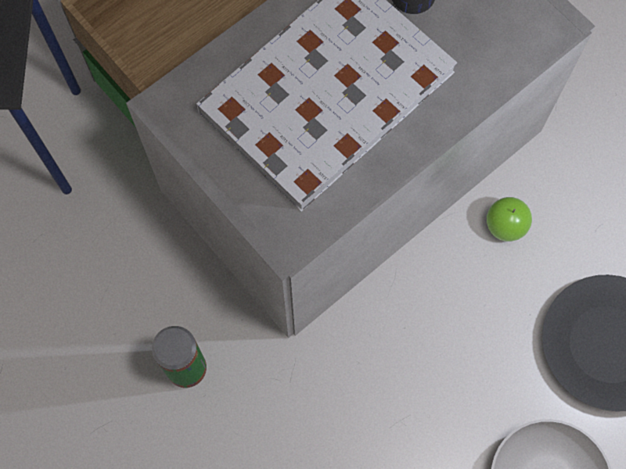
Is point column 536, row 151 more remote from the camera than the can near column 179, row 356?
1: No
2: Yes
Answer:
2
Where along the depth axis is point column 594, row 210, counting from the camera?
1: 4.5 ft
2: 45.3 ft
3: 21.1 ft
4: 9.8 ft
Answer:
1
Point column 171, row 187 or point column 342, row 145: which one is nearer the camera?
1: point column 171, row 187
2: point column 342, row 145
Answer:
2
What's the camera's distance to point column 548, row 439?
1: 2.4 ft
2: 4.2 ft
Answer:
2
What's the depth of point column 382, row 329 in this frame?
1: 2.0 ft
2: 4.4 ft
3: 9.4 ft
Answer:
2
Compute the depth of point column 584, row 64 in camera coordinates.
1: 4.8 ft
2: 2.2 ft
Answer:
1
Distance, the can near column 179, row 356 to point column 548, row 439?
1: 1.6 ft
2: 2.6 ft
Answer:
1
